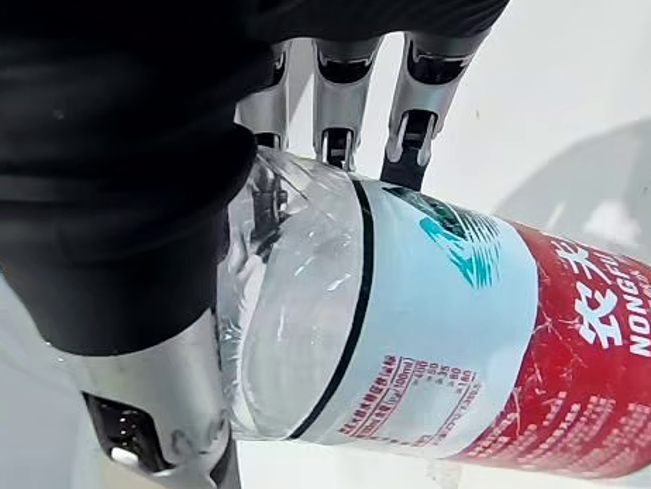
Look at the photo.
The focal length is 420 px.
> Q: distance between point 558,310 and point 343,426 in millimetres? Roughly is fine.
55 millimeters.
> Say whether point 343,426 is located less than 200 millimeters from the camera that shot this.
Yes.
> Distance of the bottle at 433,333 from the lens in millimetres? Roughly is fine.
89 millimeters.
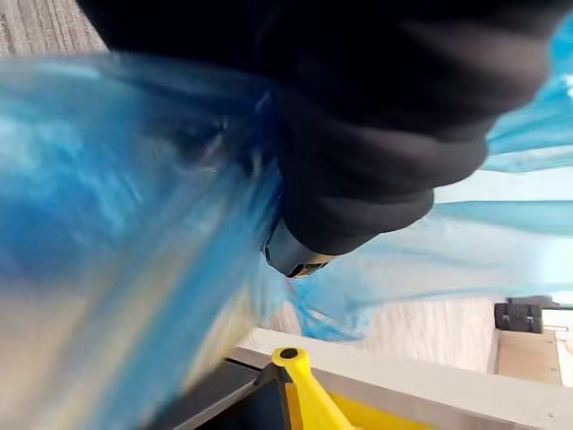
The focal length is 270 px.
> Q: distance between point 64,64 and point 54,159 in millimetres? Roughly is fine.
44 millimeters.
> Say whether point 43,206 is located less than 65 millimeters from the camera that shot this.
No.
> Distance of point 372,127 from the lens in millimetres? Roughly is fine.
72 millimeters.
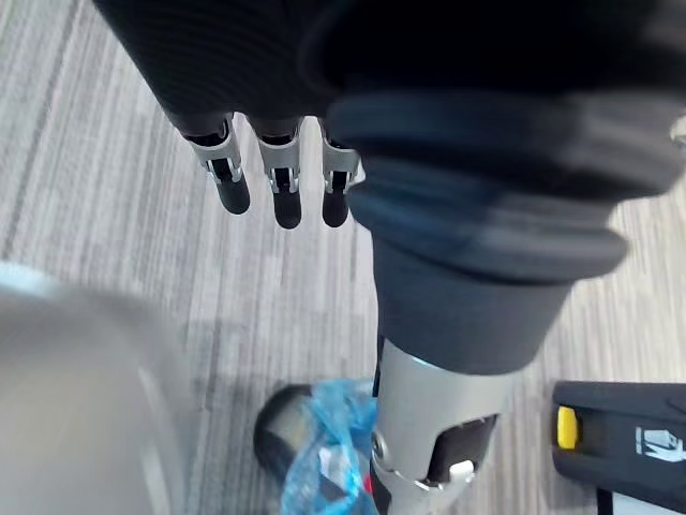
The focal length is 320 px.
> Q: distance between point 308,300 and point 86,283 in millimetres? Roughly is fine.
351 millimeters.
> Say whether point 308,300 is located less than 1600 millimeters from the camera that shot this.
Yes.
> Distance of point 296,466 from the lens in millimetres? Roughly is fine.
381 millimeters.
